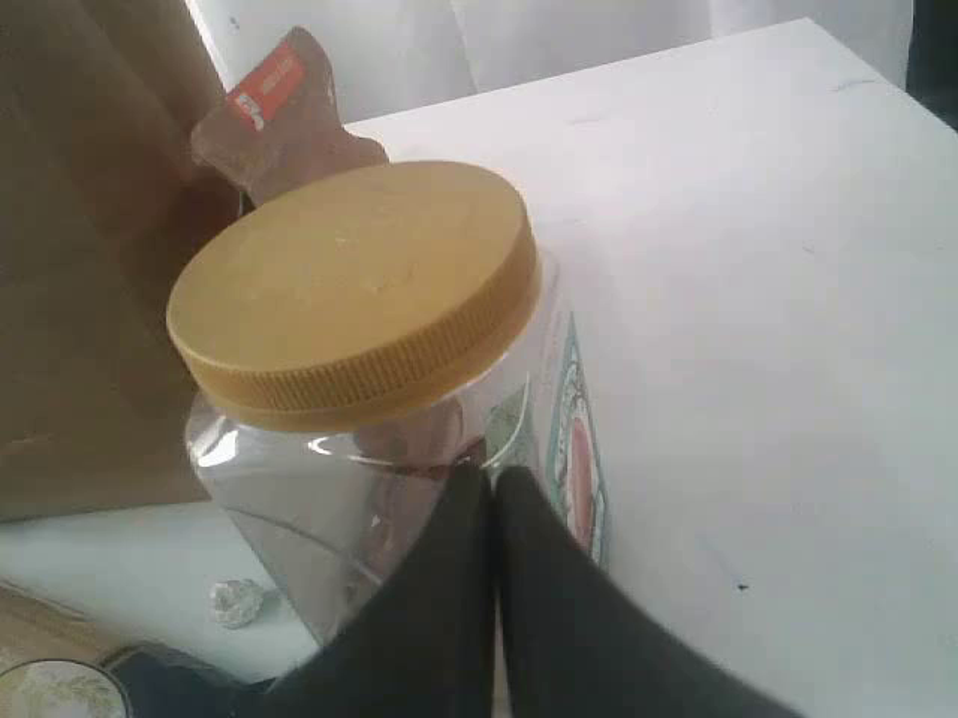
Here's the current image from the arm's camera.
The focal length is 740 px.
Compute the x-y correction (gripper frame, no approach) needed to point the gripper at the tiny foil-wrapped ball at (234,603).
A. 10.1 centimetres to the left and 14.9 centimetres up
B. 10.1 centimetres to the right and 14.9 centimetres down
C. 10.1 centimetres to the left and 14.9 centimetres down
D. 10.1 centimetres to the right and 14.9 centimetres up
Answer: C. 10.1 centimetres to the left and 14.9 centimetres down
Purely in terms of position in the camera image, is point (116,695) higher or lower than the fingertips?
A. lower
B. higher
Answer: A. lower
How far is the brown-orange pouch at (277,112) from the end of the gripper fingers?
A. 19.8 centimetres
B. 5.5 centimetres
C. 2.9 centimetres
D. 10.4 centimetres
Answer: A. 19.8 centimetres
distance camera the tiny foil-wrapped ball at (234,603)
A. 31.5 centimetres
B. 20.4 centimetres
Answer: A. 31.5 centimetres
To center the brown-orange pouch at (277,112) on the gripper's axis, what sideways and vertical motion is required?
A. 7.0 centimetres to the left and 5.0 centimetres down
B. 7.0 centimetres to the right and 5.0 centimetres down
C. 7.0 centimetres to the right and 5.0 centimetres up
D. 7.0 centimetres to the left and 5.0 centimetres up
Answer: D. 7.0 centimetres to the left and 5.0 centimetres up
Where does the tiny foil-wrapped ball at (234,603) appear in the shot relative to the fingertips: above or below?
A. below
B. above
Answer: A. below
